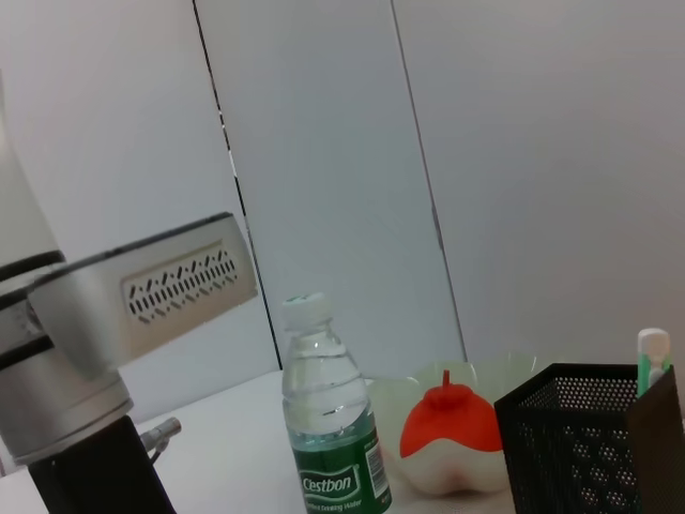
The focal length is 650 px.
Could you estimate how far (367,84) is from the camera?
0.728 meters

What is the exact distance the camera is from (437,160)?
0.672 metres

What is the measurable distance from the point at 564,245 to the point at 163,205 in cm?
58.3

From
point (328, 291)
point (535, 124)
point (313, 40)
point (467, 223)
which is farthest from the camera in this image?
point (328, 291)

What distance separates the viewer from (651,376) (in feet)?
1.142

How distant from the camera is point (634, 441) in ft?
1.017

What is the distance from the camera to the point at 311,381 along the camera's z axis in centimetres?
42.8

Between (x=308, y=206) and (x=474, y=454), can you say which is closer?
(x=474, y=454)

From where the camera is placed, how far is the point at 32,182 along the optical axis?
83.8cm

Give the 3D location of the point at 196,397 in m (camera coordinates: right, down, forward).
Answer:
(-0.223, 0.203, 0.952)

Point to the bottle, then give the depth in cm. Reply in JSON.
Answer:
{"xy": [328, 423], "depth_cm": 42.2}

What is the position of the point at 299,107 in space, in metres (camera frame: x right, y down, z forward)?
(-0.065, -0.195, 0.836)

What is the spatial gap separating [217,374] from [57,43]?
50.6cm

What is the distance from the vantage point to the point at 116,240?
894mm

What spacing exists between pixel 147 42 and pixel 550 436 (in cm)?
81.8

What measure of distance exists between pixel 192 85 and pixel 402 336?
1.633 feet

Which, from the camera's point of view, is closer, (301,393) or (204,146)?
(301,393)

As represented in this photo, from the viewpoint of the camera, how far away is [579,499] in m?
0.331
